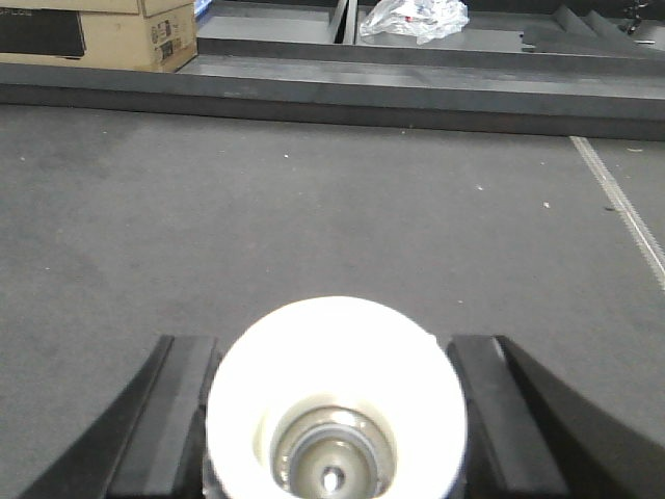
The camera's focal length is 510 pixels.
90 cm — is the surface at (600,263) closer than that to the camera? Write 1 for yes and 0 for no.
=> 1
